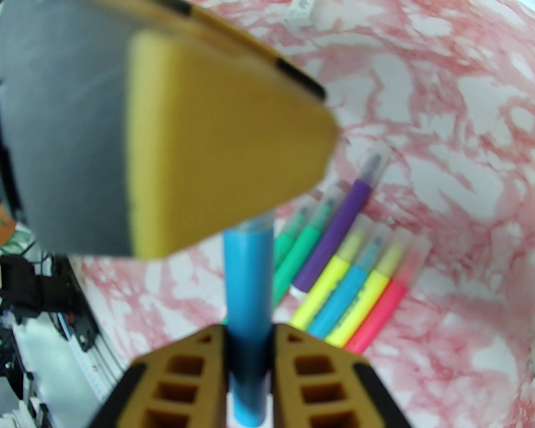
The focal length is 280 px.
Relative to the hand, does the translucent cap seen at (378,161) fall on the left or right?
right
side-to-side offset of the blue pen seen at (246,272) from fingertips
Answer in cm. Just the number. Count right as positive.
-0.3
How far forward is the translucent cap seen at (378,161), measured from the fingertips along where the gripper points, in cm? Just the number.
13.0
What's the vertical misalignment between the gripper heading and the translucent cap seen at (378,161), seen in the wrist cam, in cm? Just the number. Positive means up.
+2.3
